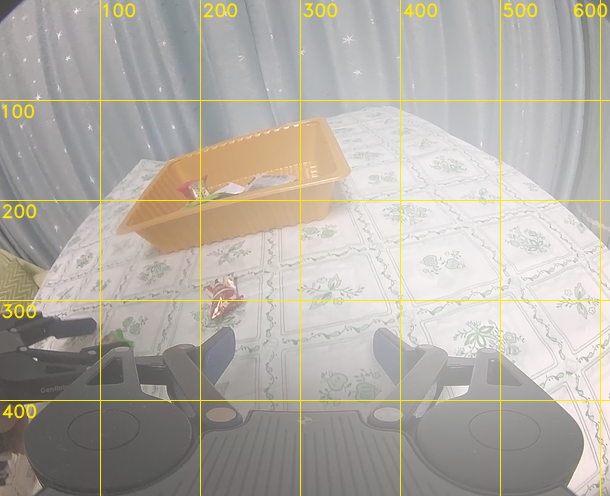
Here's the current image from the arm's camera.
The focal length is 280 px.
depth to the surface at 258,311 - 0.236 meters
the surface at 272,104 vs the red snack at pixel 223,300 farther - the surface at 272,104
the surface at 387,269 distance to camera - 0.240 meters
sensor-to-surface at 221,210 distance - 0.284 meters
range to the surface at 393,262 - 0.244 meters
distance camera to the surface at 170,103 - 0.677 meters
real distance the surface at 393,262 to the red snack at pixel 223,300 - 0.151 meters
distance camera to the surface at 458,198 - 0.294 meters
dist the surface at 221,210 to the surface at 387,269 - 0.174 meters
